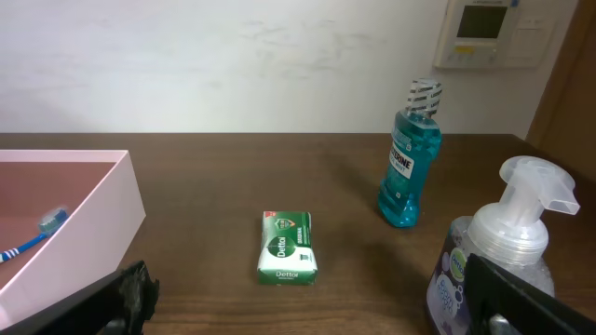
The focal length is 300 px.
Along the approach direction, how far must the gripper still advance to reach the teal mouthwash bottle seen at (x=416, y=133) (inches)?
9.5 in
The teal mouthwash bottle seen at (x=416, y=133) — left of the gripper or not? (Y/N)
N
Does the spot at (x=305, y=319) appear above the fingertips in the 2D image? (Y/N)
N
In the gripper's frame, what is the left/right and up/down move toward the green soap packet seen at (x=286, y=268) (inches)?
left 0.4 in and down 5.3 in
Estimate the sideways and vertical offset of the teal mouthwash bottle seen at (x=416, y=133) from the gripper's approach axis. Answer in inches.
right 5.1 in and down 1.3 in
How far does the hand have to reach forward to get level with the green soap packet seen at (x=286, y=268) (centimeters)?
14.7 cm
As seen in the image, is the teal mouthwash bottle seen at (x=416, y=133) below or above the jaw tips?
above
